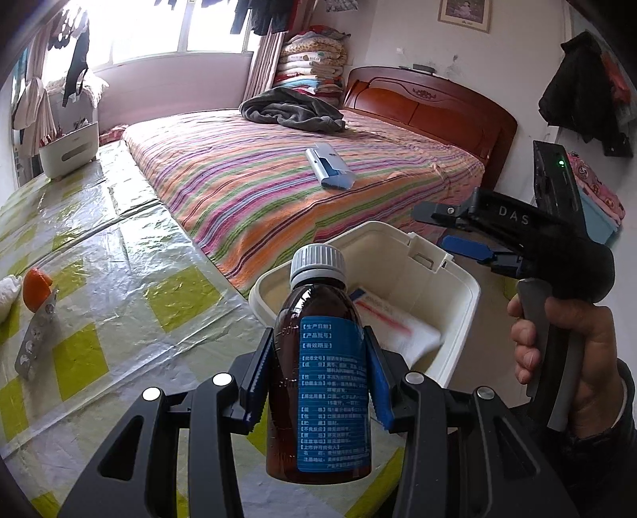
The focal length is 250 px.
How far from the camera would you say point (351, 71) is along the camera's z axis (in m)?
1.933

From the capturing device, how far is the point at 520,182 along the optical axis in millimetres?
1408

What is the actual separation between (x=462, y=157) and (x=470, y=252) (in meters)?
1.471

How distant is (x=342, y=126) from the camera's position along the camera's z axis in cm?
85.4

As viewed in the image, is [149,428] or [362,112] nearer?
[149,428]

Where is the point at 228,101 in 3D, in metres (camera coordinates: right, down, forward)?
(-1.021, -1.923, 2.146)

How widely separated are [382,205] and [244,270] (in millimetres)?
306

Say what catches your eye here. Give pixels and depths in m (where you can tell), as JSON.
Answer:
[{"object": "striped bed", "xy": [299, 183], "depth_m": 0.362}, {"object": "silver blister pack", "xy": [38, 335]}, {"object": "white container", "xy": [70, 150]}, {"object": "orange peel", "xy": [36, 289]}, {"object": "white tissue", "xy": [8, 295]}, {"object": "green-checked plastic cover", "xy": [120, 279], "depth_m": 0.175}]

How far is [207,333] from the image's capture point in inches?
6.24

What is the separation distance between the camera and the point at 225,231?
27.6 centimetres

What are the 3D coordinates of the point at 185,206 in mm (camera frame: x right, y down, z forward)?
(-206, -100, 331)

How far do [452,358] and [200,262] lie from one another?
0.771 feet

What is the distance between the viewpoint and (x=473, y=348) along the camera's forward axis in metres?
0.783

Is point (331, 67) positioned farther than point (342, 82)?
No

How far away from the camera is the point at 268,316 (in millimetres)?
170

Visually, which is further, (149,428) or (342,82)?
(342,82)

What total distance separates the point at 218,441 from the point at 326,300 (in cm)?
7.0

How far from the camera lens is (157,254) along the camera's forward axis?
210 millimetres
